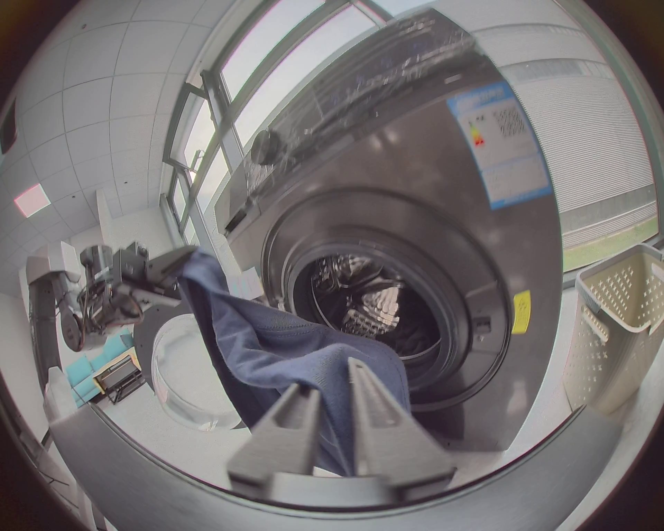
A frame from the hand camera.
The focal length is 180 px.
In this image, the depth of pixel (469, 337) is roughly 186 millimeters.
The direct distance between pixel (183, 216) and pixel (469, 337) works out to 3939 millimeters.
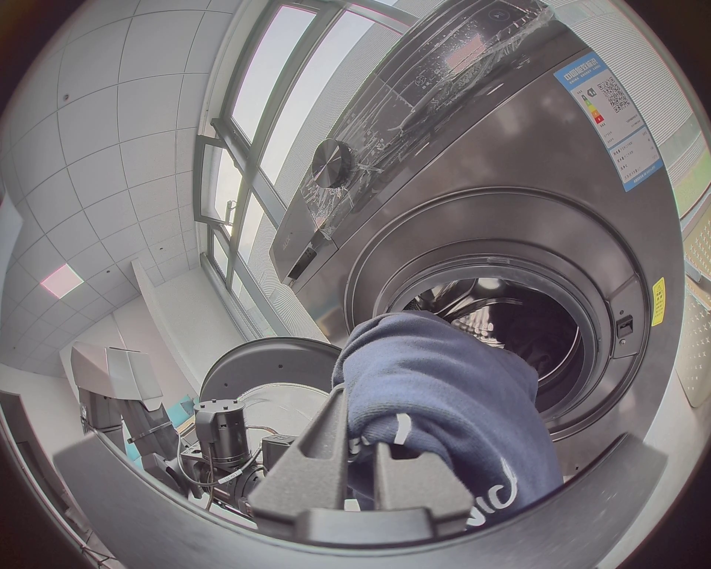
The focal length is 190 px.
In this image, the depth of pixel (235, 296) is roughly 3361 millimeters.
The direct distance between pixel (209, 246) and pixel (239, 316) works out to 1486 millimeters.
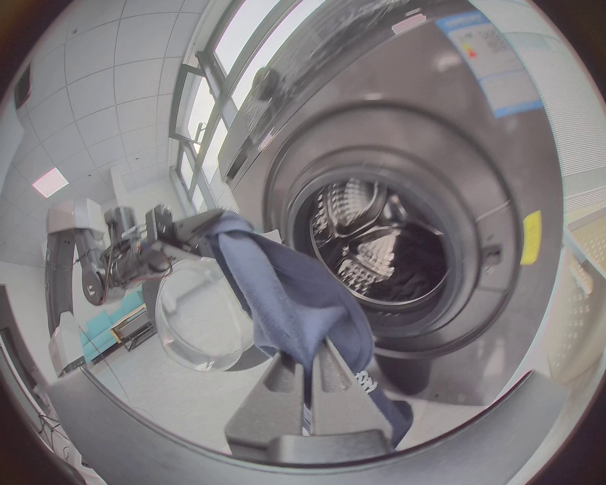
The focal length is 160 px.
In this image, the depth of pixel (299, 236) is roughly 351 millimeters.
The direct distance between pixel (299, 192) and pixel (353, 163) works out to 107 millimeters.
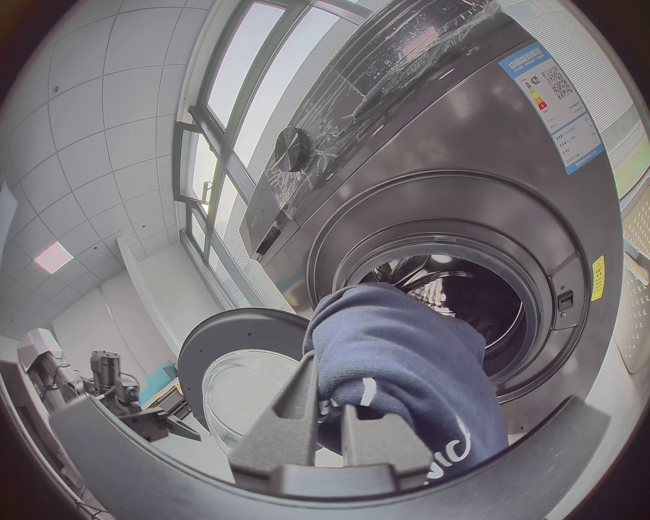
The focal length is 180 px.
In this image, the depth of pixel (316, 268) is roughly 304 millimeters.
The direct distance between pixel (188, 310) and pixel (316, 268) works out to 3625 millimeters.
